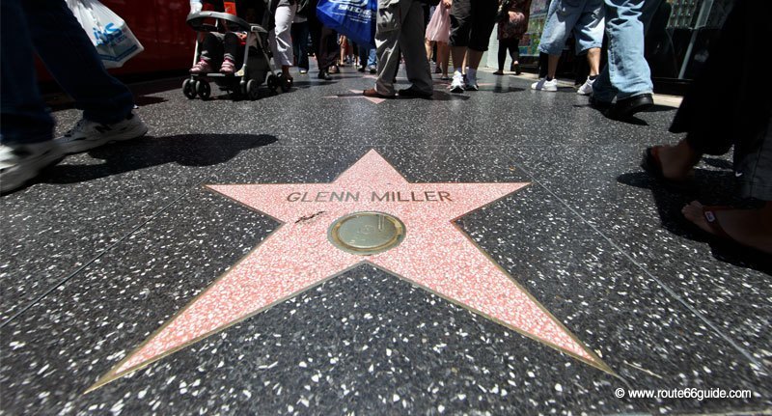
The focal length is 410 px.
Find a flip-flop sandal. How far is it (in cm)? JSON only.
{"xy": [657, 173], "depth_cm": 122.0}
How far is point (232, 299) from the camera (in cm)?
77.8
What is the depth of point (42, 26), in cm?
124.8
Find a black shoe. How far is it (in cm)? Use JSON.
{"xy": [629, 106], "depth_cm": 189.7}
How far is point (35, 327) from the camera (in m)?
0.743
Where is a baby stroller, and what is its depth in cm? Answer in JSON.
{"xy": [247, 69], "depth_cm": 249.9}
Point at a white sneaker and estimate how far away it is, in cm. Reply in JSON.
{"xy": [100, 133], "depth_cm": 147.1}
